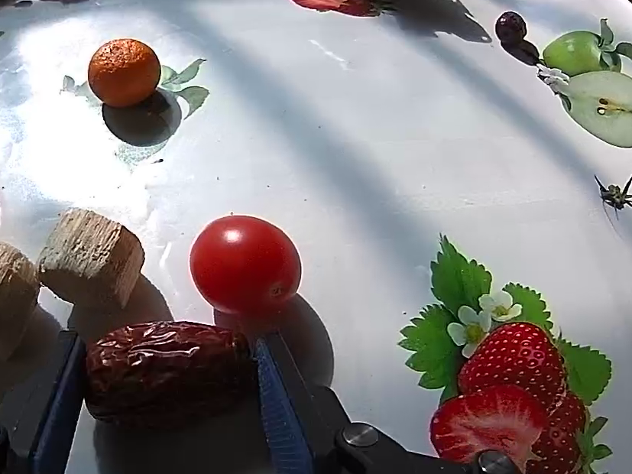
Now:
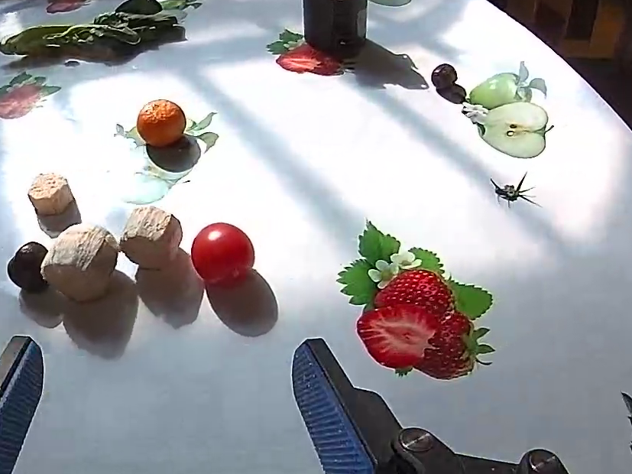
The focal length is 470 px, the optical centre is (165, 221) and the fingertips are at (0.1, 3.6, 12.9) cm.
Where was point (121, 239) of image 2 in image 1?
[39, 269]
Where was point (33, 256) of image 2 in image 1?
out of view
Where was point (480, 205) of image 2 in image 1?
[584, 214]
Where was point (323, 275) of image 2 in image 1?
[375, 329]
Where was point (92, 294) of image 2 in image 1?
out of view
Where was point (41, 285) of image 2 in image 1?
out of view
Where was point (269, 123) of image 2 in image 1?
[282, 73]
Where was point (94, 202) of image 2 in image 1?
[26, 188]
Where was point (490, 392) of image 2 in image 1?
out of view
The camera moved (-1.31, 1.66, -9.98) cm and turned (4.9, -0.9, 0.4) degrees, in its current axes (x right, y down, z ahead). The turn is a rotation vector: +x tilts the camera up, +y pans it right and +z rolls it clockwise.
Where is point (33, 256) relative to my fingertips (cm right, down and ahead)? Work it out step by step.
Same point in image 1: out of view, so can't triangulate
Estimated depth ≈ 23.6 cm
Right of the camera ≈ -6.9 cm
Down from the camera ≈ 1.8 cm
Offset = (right, down, depth) - fingertips = (-6.9, 1.8, 23.6) - (0.1, 3.6, 12.9) = (-7.0, -1.8, 10.7) cm
Between the fingers? no
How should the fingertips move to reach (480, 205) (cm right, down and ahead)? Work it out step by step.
Same point in image 1: (584, 214)
Lens distortion: too large to triangulate
Estimated depth ≈ 22.8 cm
Right of the camera ≈ 18.2 cm
Down from the camera ≈ -0.9 cm
Offset = (right, down, depth) - fingertips = (18.2, -0.9, 22.8) - (0.1, 3.6, 12.9) = (18.1, -4.5, 9.9) cm
Between the fingers? no
